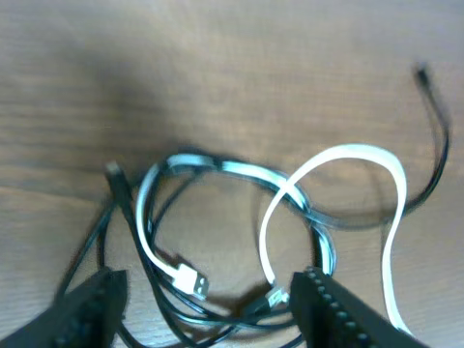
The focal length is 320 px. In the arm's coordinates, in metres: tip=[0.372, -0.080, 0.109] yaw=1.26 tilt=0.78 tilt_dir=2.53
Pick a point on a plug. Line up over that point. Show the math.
Plug: at (190, 281)
Going straight down, the gripper lands at: (157, 273)
Offset right in the picture ≈ 0.021 m
Offset up in the picture ≈ -0.005 m
Picture right, in the arm's axes = (cos(yaw), sin(yaw)) = (cos(1.26), sin(1.26)) = (0.306, 0.952)
Picture up, in the arm's axes = (-sin(yaw), cos(yaw)) = (-0.952, 0.306)
Move = offset right * picture right + offset up * picture up = 0.021 * (0.306, 0.952) + (-0.005) * (-0.952, 0.306) = (0.011, 0.018) m
Target = tip + move = (0.372, -0.080) + (0.011, 0.018) = (0.383, -0.062) m
Length of the move = sqrt(0.011^2 + 0.018^2) = 0.021 m
Lined up to begin with (within 0.02 m)? 0.021 >= 0.02, so no
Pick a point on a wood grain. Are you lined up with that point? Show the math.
Wood grain: at (52, 87)
Going straight down, the gripper lands at: (157, 273)
Offset right in the picture ≈ -0.081 m
Offset up in the picture ≈ 0.124 m
Picture right, in the arm's axes = (cos(yaw), sin(yaw)) = (cos(1.26), sin(1.26)) = (0.306, 0.952)
Picture up, in the arm's axes = (-sin(yaw), cos(yaw)) = (-0.952, 0.306)
Move = offset right * picture right + offset up * picture up = -0.081 * (0.306, 0.952) + 0.124 * (-0.952, 0.306) = (-0.143, -0.039) m
Target = tip + move = (0.372, -0.080) + (-0.143, -0.039) = (0.229, -0.119) m
Length of the move = sqrt((-0.143)^2 + (-0.039)^2) = 0.148 m
Lined up (within 0.02 m)? 0.148 >= 0.02, so no
